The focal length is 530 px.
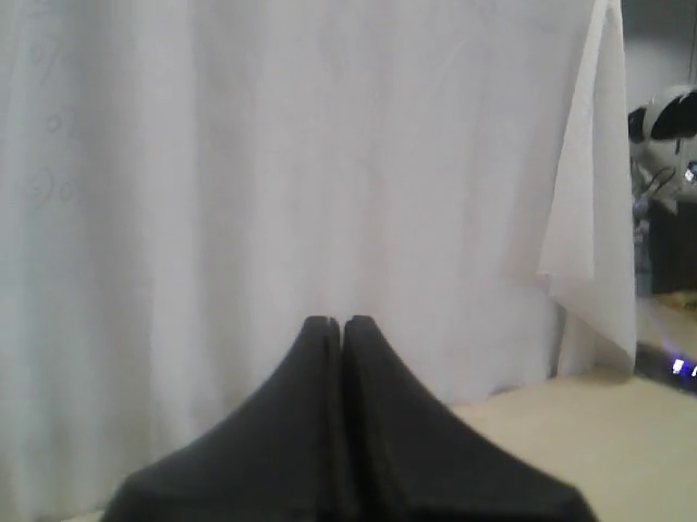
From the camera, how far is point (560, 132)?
0.964 meters

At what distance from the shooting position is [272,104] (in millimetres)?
707

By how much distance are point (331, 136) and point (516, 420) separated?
0.559 m

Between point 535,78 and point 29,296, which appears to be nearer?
point 29,296

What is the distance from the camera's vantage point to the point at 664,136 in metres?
1.859

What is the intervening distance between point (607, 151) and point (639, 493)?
0.557 meters

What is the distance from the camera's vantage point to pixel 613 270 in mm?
1003

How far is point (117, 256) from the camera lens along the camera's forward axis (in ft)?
2.080

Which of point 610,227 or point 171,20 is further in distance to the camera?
point 610,227

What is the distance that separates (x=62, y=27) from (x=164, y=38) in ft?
0.346

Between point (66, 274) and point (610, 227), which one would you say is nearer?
point (66, 274)

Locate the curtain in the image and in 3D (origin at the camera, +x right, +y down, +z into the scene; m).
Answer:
(272, 163), at (-0.100, -0.099, 0.723)

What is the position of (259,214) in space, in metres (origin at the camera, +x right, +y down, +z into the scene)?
(-0.118, -0.030, 0.730)

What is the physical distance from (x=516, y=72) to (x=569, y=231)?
0.282 metres

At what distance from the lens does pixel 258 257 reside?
2.427 ft

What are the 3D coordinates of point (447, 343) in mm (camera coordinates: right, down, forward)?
(176, 186, 939)

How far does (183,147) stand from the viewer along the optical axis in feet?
2.159

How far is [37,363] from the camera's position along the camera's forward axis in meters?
0.615
